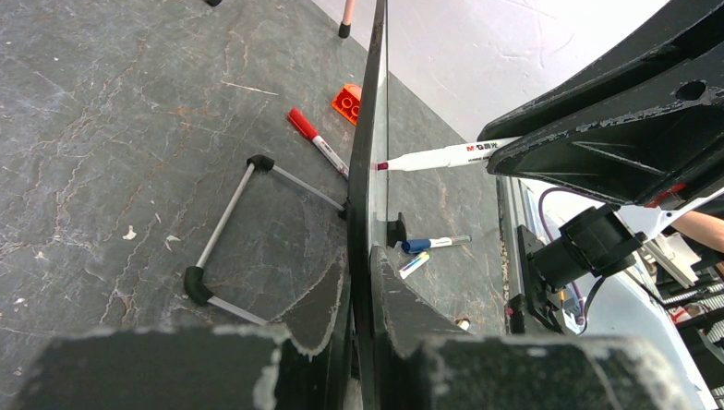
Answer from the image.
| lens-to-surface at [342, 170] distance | 43.8 centimeters |
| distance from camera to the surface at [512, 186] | 79.0 centimeters |
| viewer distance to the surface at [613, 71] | 17.3 centimeters |
